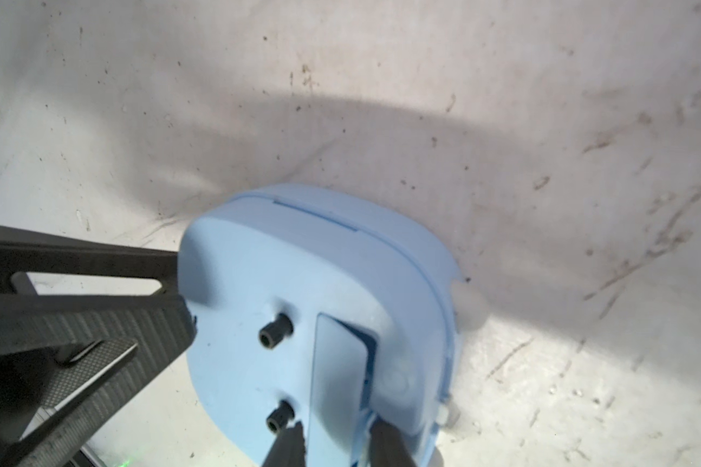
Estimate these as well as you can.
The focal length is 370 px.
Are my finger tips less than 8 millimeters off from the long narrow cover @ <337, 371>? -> no
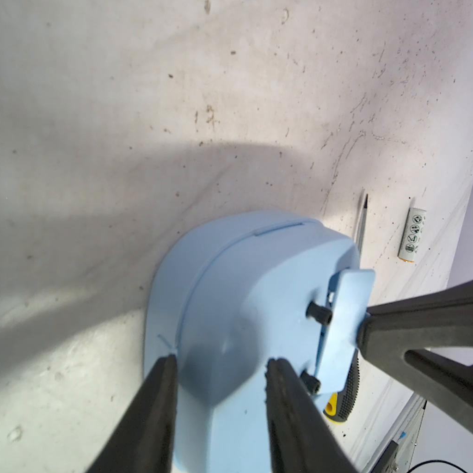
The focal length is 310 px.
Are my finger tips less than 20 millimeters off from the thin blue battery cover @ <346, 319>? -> no
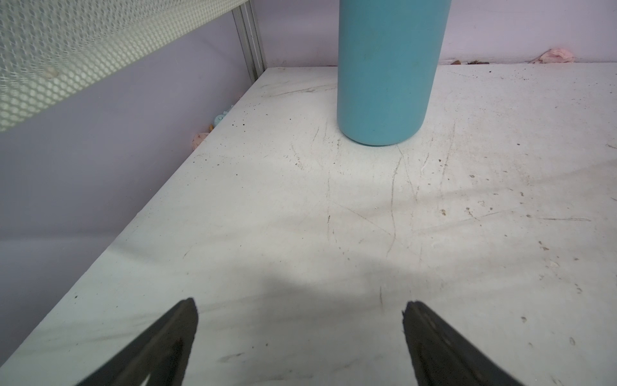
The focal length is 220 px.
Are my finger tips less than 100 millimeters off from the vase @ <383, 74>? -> no
